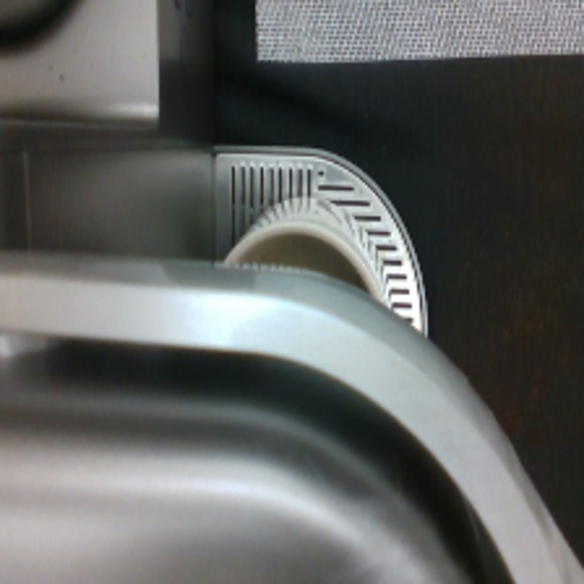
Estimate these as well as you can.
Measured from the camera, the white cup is 29.2 centimetres away.
